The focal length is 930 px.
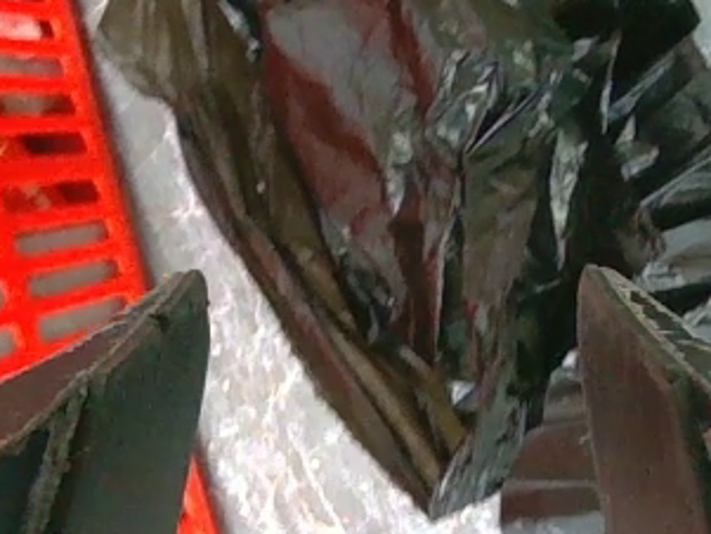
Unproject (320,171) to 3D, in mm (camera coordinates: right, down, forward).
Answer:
(-9, -24, 227)

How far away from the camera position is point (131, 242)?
346 mm

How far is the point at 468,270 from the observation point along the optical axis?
18.9 cm

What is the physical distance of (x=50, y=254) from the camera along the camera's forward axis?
314 millimetres

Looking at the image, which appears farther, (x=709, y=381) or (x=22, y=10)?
(x=22, y=10)

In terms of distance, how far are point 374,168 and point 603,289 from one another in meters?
0.089

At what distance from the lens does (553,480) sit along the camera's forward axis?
0.905ft

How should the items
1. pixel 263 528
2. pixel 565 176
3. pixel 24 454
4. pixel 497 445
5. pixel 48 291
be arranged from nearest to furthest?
pixel 24 454, pixel 497 445, pixel 565 176, pixel 48 291, pixel 263 528

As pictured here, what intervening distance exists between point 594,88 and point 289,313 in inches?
3.54

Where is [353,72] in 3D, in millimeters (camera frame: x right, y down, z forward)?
(0, -46, 215)

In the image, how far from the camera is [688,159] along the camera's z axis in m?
0.200

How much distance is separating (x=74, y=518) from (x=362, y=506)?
23.8cm

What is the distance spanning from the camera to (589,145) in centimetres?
20.4

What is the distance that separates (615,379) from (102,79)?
0.913 feet

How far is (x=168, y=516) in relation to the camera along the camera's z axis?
12.9 centimetres

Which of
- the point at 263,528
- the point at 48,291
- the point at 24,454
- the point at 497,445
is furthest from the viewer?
the point at 263,528

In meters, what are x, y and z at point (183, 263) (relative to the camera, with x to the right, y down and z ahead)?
(-0.064, -0.002, 0.349)

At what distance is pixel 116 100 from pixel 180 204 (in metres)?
0.049

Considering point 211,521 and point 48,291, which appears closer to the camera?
point 48,291

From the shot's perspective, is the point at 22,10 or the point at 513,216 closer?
the point at 513,216

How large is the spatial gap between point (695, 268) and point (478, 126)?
0.078 m

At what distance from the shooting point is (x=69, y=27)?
341mm

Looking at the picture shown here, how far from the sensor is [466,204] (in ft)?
0.642
